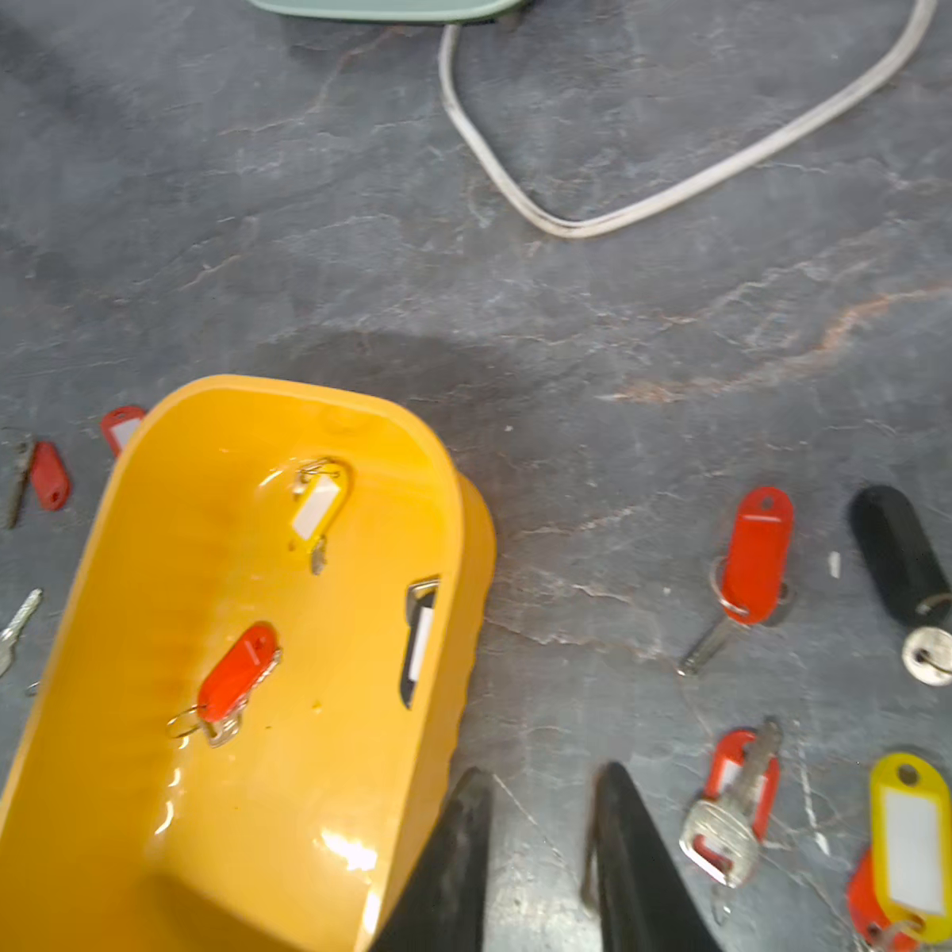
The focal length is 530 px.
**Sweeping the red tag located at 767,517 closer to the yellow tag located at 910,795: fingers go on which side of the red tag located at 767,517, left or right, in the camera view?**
left

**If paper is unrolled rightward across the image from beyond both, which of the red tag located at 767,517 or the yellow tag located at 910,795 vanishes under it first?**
the red tag

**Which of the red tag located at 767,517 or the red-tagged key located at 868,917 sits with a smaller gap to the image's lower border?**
the red-tagged key

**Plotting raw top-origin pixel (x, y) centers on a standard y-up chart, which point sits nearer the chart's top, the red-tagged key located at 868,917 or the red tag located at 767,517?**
the red-tagged key

